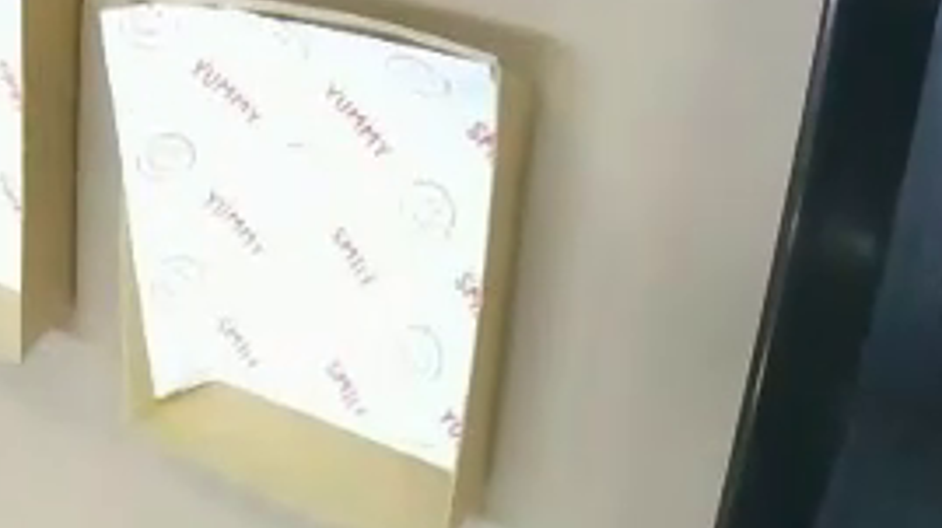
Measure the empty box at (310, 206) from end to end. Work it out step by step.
Real span ≈ 15.2 cm
Edges: (302, 512), (316, 9)
Span in the image = √((316 − 302)² + (512 − 9)²) = 503 px
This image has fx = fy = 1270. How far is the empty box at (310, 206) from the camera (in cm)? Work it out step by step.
Depth = focal length × real span ÷ span in the image = 1270 × 15.2 ÷ 503 = 38.4 cm
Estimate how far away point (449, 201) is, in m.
0.35
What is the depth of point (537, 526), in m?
0.37
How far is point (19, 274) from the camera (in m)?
0.47
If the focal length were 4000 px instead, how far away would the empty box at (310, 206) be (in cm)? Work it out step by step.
Depth = focal length × real span ÷ span in the image = 4000 × 15.2 ÷ 503 = 120.9 cm
